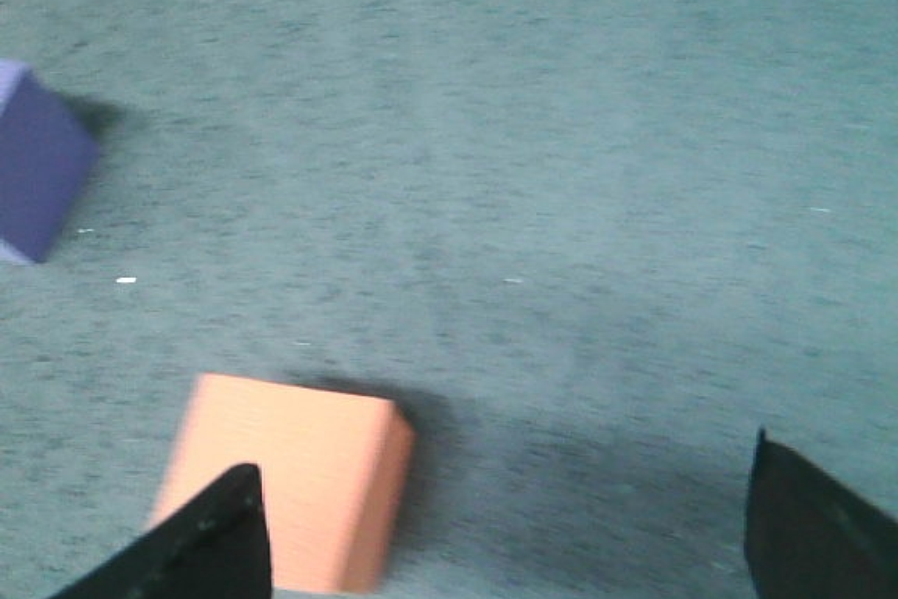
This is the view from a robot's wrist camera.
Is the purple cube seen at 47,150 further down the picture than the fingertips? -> no
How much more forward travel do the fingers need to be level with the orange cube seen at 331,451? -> 10.5 cm
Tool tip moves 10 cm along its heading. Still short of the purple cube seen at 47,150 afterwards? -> yes
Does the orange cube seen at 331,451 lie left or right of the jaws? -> left
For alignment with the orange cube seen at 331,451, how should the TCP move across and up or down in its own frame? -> 5.3 cm left, 5.5 cm down
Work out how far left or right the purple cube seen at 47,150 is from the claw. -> 18.1 cm left
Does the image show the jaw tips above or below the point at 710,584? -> above
